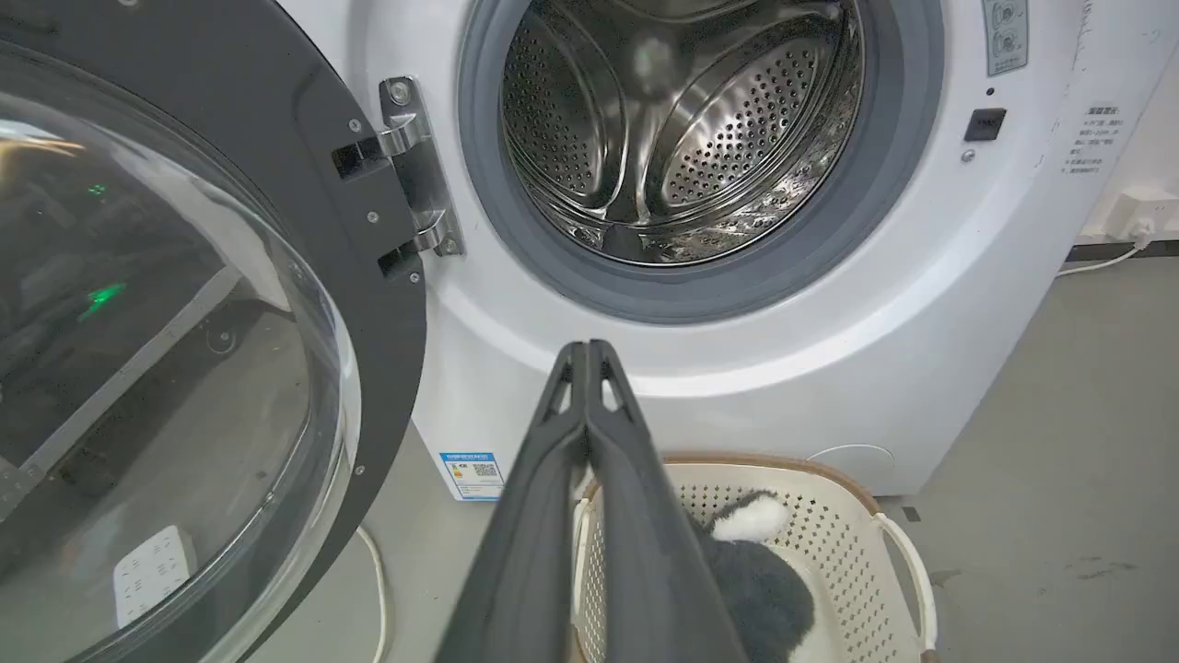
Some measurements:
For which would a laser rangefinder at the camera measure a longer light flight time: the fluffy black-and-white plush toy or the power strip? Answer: the fluffy black-and-white plush toy
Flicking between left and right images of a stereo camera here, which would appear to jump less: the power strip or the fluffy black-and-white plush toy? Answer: the fluffy black-and-white plush toy
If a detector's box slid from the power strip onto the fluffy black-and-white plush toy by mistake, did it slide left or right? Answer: right
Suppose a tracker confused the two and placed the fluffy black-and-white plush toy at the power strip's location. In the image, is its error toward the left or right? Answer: left
